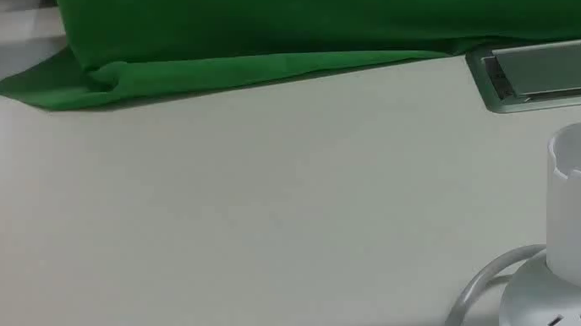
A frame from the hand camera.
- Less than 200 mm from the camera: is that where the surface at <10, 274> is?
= no
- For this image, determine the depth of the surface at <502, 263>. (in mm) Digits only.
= 369
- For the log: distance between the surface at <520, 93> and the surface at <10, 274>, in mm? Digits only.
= 347
